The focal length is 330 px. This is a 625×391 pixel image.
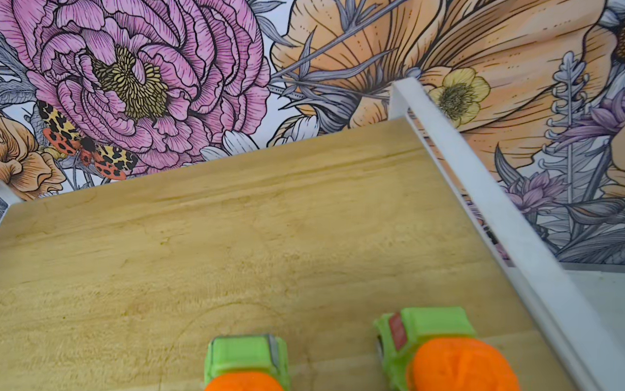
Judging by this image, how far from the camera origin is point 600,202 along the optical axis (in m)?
0.485

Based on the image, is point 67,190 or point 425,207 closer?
point 425,207

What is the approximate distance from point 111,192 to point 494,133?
1.322 ft

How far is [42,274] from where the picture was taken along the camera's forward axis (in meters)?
0.163

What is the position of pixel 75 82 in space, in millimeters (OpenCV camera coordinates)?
(-314, -142, 394)

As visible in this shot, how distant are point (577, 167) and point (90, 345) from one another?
1.693ft

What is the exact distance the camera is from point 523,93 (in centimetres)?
39.0

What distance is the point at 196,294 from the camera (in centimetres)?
15.2

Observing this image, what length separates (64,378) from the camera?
12.4cm

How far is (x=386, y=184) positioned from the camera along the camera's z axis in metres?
0.194

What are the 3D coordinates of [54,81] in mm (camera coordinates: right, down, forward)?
(-348, -145, 394)

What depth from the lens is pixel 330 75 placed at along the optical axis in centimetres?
38.3

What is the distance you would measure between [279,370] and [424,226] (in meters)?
0.107

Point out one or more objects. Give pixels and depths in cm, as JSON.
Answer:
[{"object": "shelf", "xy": [140, 253], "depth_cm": 17.0}]

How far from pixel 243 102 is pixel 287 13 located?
10.6 centimetres

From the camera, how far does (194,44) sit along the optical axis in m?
0.363

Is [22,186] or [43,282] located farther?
[22,186]
